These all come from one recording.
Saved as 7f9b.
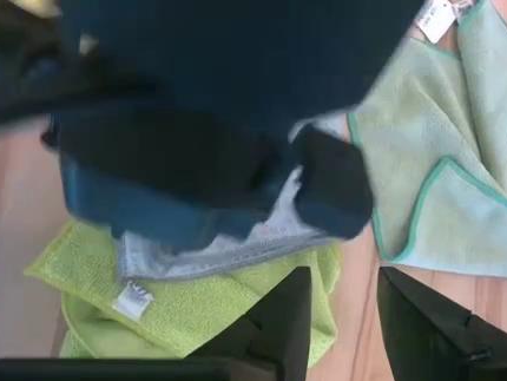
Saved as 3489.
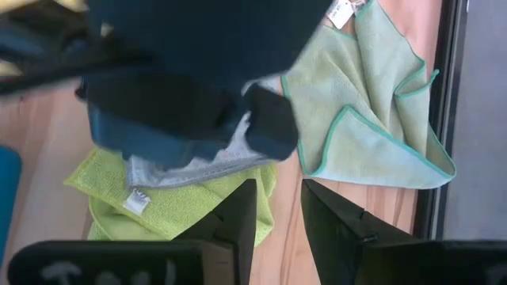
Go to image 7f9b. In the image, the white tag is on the left.
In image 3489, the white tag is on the left.
